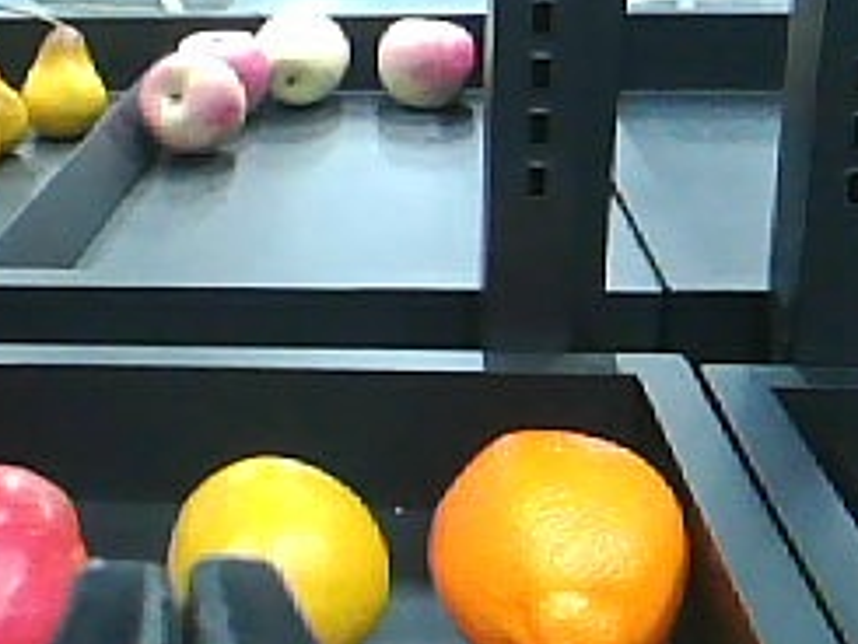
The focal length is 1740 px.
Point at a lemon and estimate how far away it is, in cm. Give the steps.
Location: (285, 512)
Edges: (183, 503), (390, 588)
Apparent span = sqrt((390 - 183)^2 + (588 - 503)^2) = 224 px
Real span ≈ 8.2 cm
Depth = focal length * real span / apparent span = 1740 * 8.2 / 224 = 63.7 cm
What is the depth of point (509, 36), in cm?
75.0
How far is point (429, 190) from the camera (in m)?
1.251
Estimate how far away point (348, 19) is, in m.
1.499
